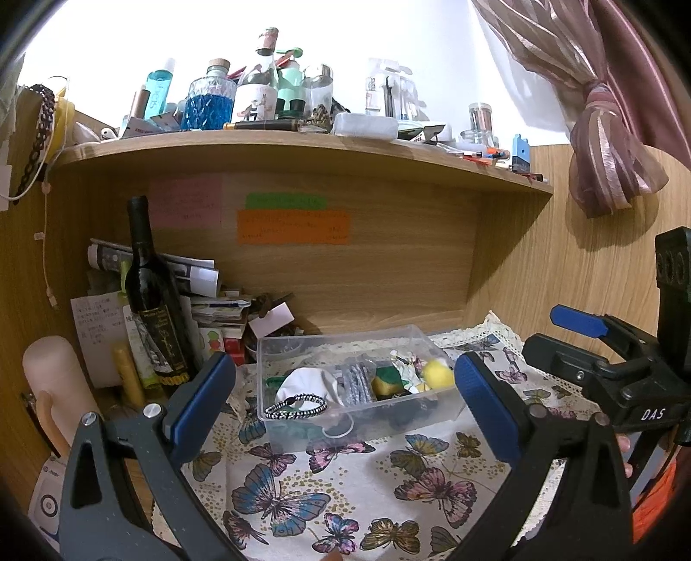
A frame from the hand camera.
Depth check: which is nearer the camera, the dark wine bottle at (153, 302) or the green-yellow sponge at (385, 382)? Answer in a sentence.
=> Looking at the dark wine bottle at (153, 302) and the green-yellow sponge at (385, 382), what sits nearer the lens is the dark wine bottle.
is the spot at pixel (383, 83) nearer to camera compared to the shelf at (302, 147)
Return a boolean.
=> False
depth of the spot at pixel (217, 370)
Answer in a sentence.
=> Looking through the camera, the spot at pixel (217, 370) is about 9.1 cm away.
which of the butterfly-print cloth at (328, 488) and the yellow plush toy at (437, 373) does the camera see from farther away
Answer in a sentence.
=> Checking the butterfly-print cloth at (328, 488) against the yellow plush toy at (437, 373), the farther from the camera turns out to be the yellow plush toy.
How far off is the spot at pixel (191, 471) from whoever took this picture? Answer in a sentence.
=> Looking through the camera, the spot at pixel (191, 471) is about 19.3 cm away.
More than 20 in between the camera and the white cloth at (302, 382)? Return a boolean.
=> False
